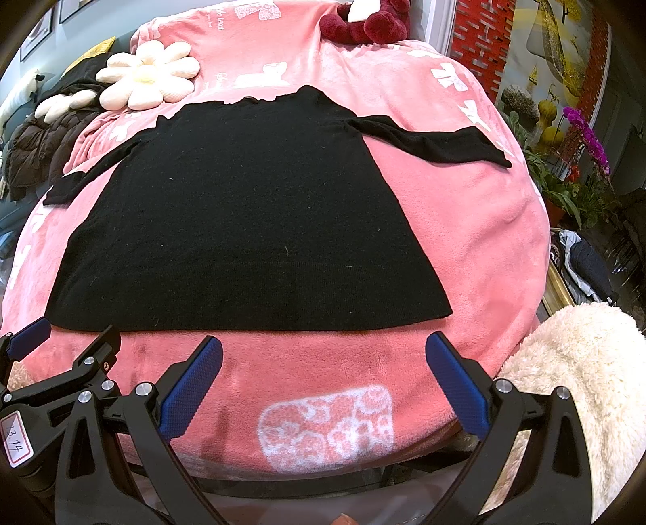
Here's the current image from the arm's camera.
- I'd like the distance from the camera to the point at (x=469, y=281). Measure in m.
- It's 0.221 meters away.
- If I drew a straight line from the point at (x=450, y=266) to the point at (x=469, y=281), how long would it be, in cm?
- About 2.6 centimeters apart.
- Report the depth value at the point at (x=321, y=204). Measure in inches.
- It's about 9.3 inches away.
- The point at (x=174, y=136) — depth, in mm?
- Estimated at 322 millimeters.
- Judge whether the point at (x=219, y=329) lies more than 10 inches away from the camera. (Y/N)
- N
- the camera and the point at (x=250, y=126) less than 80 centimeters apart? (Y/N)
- Y
